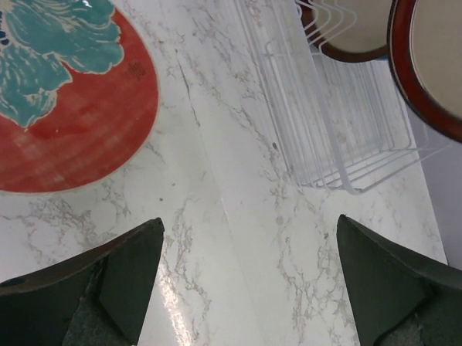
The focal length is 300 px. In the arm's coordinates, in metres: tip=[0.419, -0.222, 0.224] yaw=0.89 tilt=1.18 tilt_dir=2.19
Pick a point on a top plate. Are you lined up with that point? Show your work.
Top plate: pixel (79, 84)
Where the gripper would land if it went straight down: (143, 240)
Gap right in the image ≈ -0.078 m
Gap up in the image ≈ 0.148 m
Image right, in the arm's axes = (cos(yaw), sin(yaw)) = (cos(0.89), sin(0.89)) = (0.629, 0.777)
Image up, in the arm's axes = (-sin(yaw), cos(yaw)) = (-0.777, 0.629)
Move = gap right × image right + gap up × image up = -0.078 × (0.629, 0.777) + 0.148 × (-0.777, 0.629) = (-0.164, 0.032) m
New position = tip + move = (0.419, -0.222) + (-0.164, 0.032) = (0.255, -0.190) m
Length of the move = √((-0.164)² + 0.032²) = 0.167 m
Lined up (within 0.02 m)? 0.167 ≥ 0.02, so no
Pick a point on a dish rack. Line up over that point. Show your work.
Dish rack: pixel (344, 130)
Where the gripper would land if it went straight down: (143, 240)
Gap right in the image ≈ 0.330 m
Gap up in the image ≈ 0.199 m
Image right, in the arm's axes = (cos(yaw), sin(yaw)) = (cos(0.89), sin(0.89)) = (0.629, 0.777)
Image up, in the arm's axes = (-sin(yaw), cos(yaw)) = (-0.777, 0.629)
Move = gap right × image right + gap up × image up = 0.330 × (0.629, 0.777) + 0.199 × (-0.777, 0.629) = (0.053, 0.382) m
New position = tip + move = (0.419, -0.222) + (0.053, 0.382) = (0.472, 0.160) m
Length of the move = √(0.053² + 0.382²) = 0.386 m
Lined up to begin with (within 0.02 m)? 0.386 ≥ 0.02, so no
